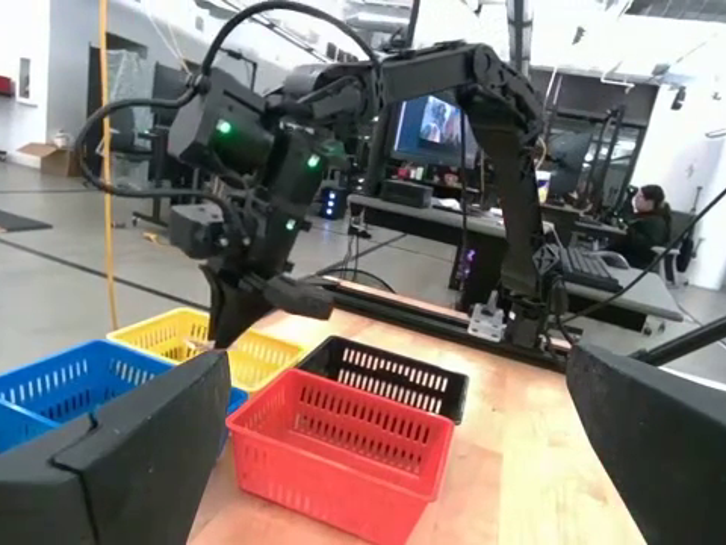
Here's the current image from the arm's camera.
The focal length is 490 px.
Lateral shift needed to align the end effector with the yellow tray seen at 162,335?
20.2 centimetres to the left.
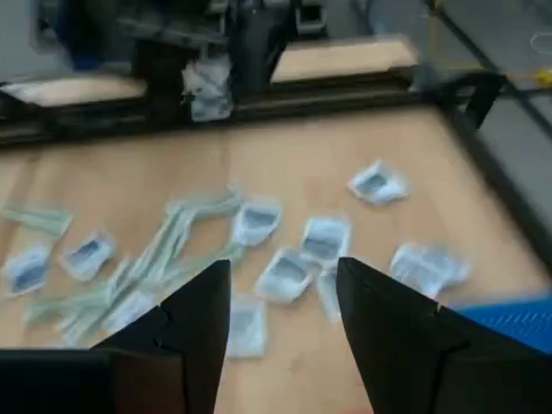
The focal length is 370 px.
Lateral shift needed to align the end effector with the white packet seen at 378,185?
13.7 centimetres to the right.
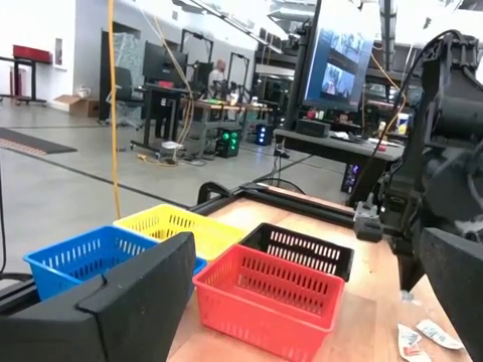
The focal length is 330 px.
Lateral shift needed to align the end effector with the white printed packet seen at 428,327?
19.2 centimetres to the right.
